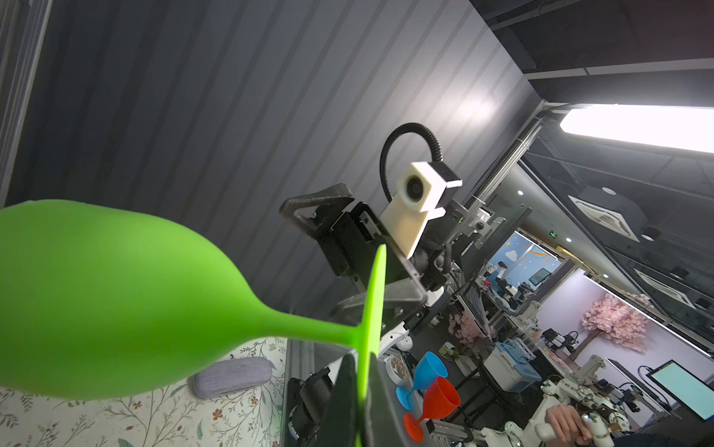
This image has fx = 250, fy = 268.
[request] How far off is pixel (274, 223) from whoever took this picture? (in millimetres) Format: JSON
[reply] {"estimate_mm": 692}
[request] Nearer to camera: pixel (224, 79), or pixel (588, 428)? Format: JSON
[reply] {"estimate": "pixel (224, 79)"}
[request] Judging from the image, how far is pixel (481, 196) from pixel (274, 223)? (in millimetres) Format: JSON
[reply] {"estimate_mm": 609}
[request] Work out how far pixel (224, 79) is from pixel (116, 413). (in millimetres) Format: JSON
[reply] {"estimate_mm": 606}
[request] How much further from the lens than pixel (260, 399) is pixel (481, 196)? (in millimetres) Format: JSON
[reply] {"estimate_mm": 195}
